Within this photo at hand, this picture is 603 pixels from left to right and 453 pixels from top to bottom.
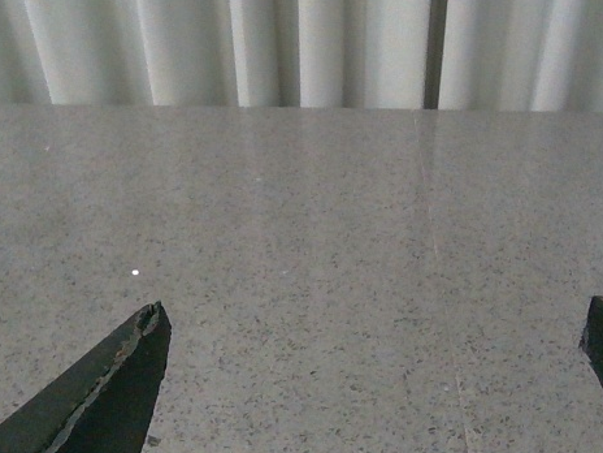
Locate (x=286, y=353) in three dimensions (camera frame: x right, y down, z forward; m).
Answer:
(-0.009, 0.075, 0.311)

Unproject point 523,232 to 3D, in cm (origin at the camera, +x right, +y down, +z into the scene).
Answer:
(17.8, 0.5, 41.0)

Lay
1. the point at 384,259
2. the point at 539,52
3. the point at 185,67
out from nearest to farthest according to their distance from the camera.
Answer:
1. the point at 384,259
2. the point at 539,52
3. the point at 185,67

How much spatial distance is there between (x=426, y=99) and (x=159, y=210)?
1.325ft

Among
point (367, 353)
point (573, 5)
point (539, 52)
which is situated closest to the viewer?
point (367, 353)

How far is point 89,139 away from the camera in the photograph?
59.2 centimetres

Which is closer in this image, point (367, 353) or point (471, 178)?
point (367, 353)

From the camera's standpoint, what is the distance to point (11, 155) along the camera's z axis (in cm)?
56.1

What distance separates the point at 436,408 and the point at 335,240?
0.539ft

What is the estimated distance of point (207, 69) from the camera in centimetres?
69.7

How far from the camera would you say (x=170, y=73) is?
67.8 cm

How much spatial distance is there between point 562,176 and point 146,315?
1.591 ft

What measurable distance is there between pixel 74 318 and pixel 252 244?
13.5cm

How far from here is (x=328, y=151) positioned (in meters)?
0.546

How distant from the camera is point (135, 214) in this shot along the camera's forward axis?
45.0cm

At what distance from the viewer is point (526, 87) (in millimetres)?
657

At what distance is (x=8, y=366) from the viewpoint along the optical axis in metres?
0.309

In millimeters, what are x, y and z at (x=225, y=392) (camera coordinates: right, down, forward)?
(-42, 91, 290)

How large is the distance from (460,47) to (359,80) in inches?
5.41

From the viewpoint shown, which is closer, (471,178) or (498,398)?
(498,398)

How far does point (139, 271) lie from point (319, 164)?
0.707 feet

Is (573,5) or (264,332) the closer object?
(264,332)

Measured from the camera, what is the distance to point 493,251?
389 millimetres
